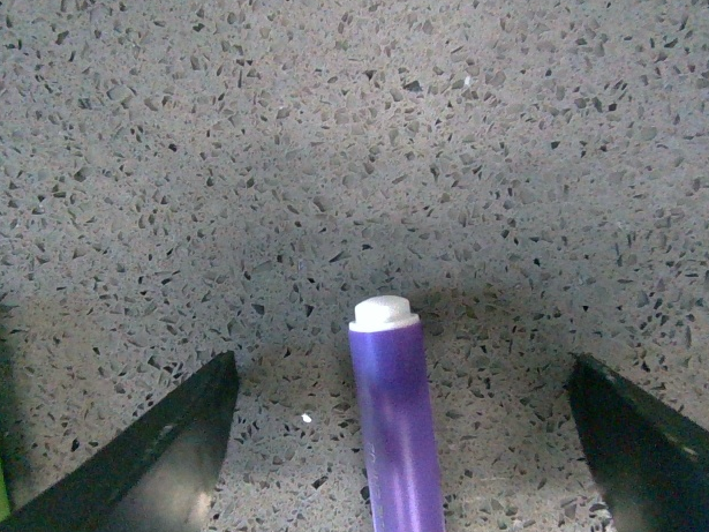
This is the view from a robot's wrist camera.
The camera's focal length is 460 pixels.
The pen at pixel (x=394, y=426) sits 0.091m from the camera.
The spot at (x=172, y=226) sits 0.105m from the camera.
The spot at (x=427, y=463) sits 0.092m from the camera.
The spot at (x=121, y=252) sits 0.105m from the camera.
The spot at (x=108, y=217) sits 0.105m from the camera.
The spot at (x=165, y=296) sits 0.104m from the camera.
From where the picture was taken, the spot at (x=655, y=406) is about 0.081m away.
